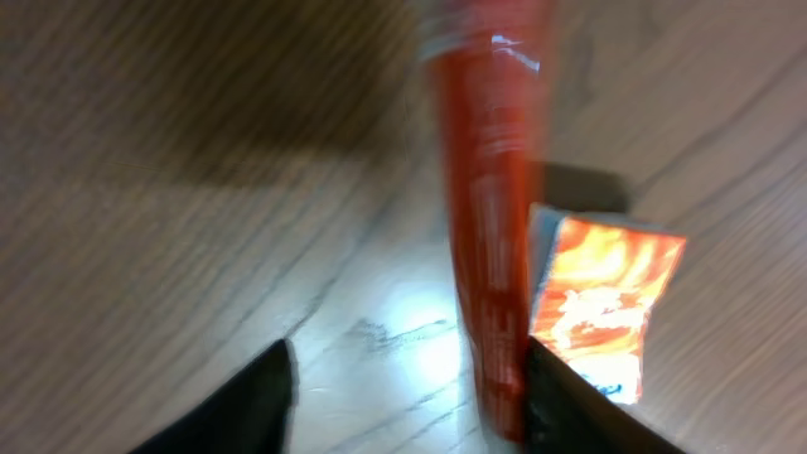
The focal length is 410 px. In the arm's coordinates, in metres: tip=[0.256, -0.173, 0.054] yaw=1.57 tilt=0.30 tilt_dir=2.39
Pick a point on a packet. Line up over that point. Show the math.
Packet: pixel (607, 257)
Going straight down, the gripper lands at: (364, 280)
Error right in the picture ≈ 0.083 m
Error up in the picture ≈ 0.012 m
Picture right, in the arm's axes = (cos(yaw), sin(yaw)) = (cos(1.57), sin(1.57)) = (0.001, 1.000)
Picture up, in the arm's axes = (-sin(yaw), cos(yaw)) = (-1.000, 0.001)
Move = error right × picture right + error up × picture up = 0.083 × (0.001, 1.000) + 0.012 × (-1.000, 0.001) = (-0.012, 0.083) m
New position = tip + move = (0.256, -0.173) + (-0.012, 0.083) = (0.244, -0.090) m
Length of the move = √((-0.012)² + 0.083²) = 0.084 m
Lined up before moving (within 0.02 m)? 0.084 ≥ 0.02, so no
